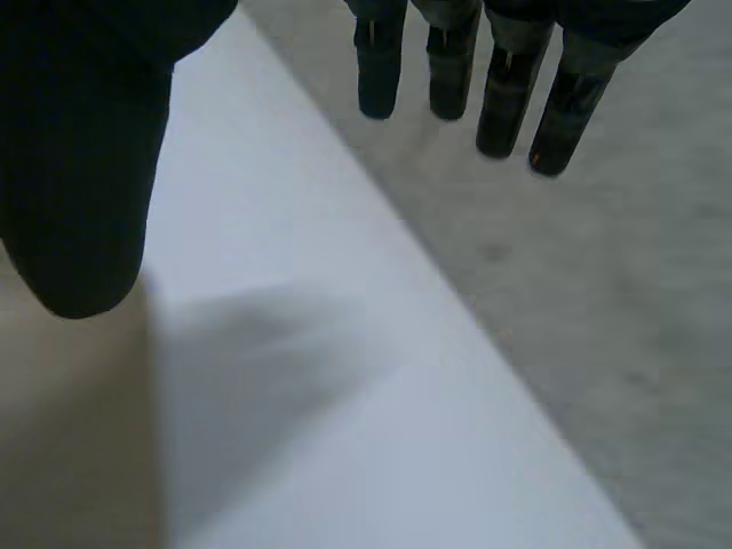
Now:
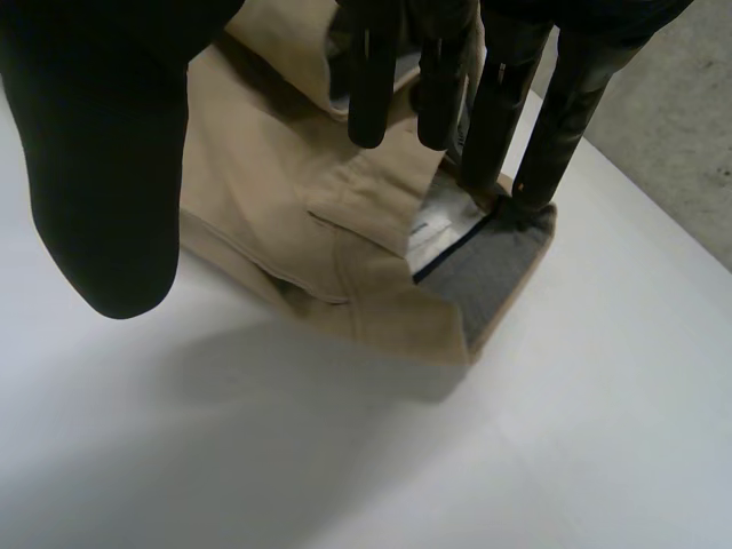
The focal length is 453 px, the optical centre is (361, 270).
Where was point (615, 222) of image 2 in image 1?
[374, 305]
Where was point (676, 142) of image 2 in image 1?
[459, 209]
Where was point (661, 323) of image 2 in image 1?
[382, 463]
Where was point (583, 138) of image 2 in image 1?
[376, 190]
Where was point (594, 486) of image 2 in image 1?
out of view
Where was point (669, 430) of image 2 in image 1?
out of view
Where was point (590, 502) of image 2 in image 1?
out of view
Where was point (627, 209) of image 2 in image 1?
[397, 283]
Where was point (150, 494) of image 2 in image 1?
out of view
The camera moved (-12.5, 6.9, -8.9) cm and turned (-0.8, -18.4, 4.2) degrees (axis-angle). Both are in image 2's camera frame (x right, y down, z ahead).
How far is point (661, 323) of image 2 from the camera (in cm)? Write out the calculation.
In image 1: (382, 463)
Lens distortion: small
Corrected for the turn = (382, 463) rotated by (0.8, 18.4, -4.2) degrees = (550, 462)
Parallax in y = 462 - 323 = 139 px
Pixels from centre = 462 - 270 = 192 px
Depth = (focal length * move down - pixels from centre * move ahead) / parallax = (453 * 6.9 - 192 * (-8.9)) / 139 = (3125.7 - (-1708.8)) / 139 = 4834.5 / 139 = 34.8 cm
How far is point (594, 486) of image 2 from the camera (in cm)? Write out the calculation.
In image 1: out of view, so can't triangulate
Depth by eye ≈ 20.1 cm
